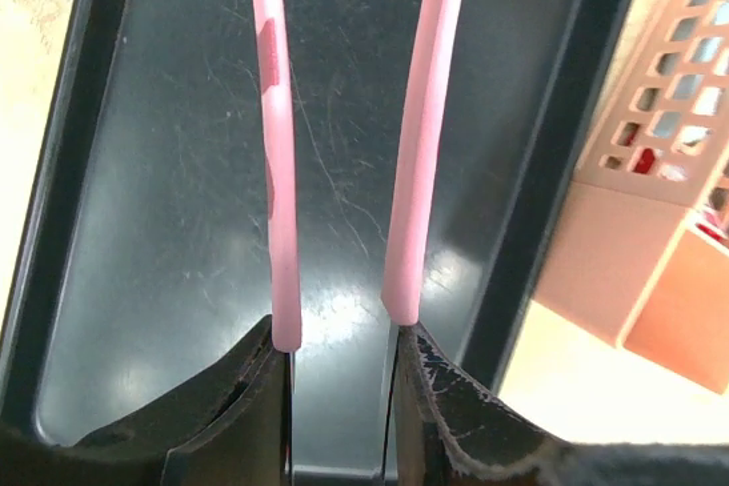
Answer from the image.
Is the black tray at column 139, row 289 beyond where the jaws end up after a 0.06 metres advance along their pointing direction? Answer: yes
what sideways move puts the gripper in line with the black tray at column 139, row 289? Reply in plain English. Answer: Measured sideways from the fingers, the position of the black tray at column 139, row 289 is 4.0 inches left.
